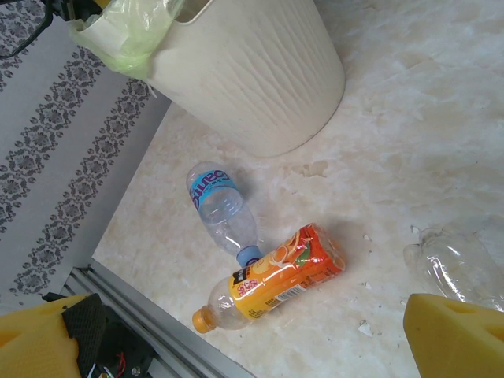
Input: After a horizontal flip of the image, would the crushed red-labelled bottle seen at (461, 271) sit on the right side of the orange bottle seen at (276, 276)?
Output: No
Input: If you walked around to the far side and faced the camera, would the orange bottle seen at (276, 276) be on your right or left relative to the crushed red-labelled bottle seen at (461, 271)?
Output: Right
